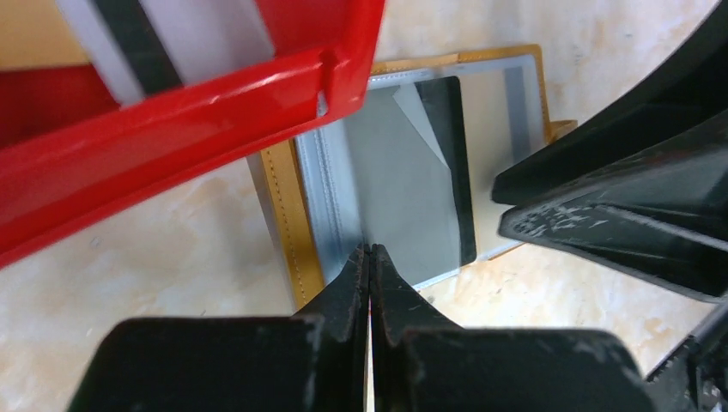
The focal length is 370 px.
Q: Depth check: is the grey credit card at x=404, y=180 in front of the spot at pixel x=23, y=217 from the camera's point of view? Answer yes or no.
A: No.
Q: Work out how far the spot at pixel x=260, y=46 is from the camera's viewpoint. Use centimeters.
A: 12.7 centimeters.
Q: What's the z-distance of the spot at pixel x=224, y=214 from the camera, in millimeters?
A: Around 133 millimeters.
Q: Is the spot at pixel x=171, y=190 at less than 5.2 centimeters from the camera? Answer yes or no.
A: No.
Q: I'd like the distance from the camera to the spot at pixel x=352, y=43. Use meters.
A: Around 0.096 meters.
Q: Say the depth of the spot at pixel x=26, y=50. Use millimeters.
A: Roughly 92 millimeters.
